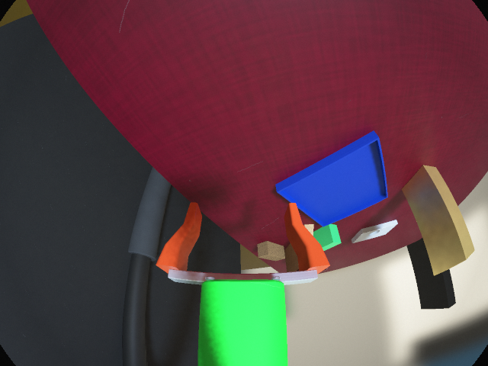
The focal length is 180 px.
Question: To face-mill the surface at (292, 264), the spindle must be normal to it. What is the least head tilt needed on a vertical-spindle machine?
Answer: 90 deg

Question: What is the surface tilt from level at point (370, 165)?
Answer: 0 deg

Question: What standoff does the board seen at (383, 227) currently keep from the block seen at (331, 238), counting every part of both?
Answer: 10.6 cm

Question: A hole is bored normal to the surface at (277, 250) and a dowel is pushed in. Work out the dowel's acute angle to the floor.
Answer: 0 deg

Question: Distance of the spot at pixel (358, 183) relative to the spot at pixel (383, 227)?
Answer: 26.2 cm

